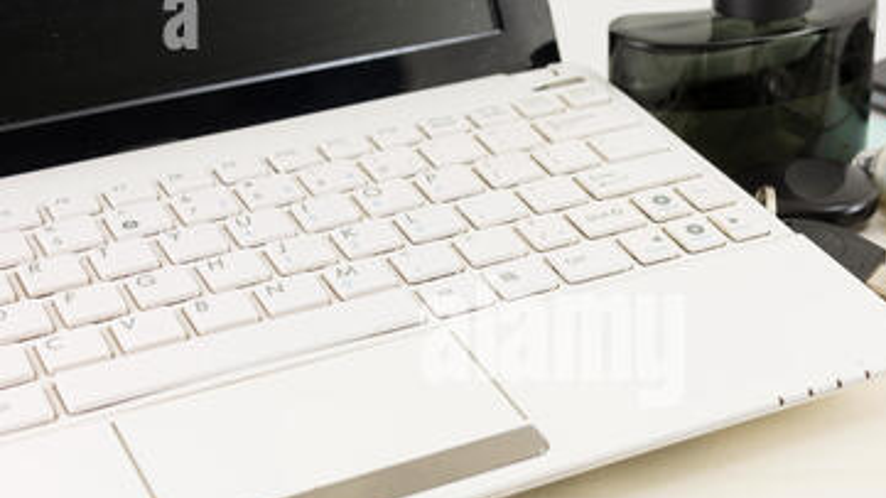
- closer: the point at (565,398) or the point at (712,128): the point at (565,398)
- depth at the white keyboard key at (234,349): 53.0 centimetres
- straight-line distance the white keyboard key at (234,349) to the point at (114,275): 4.2 centimetres
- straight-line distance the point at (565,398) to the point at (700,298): 5.3 centimetres
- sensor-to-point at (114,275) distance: 54.7 centimetres
